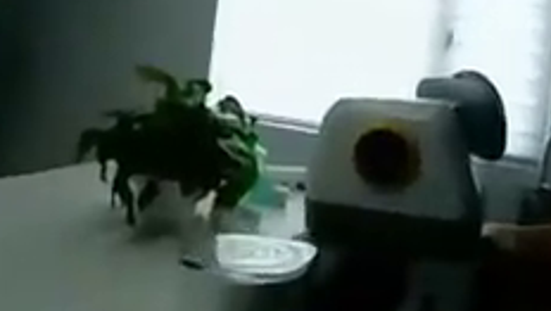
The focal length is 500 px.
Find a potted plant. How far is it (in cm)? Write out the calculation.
Position in the image: (186, 150)
Opposite edges: (123, 110), (233, 204)
Apparent span = √((233 - 123)² + (204 - 110)²) = 145 px
Physical span ≈ 33.1 cm
Distance from the camera = focal length · physical span / apparent span = 500 · 33.1 / 145 = 114.1 cm
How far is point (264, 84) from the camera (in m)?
2.655
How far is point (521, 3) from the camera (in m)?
2.105
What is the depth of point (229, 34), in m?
2.697
